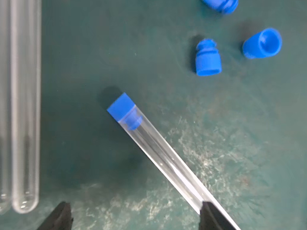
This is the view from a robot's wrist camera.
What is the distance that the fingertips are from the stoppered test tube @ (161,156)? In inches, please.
1.8

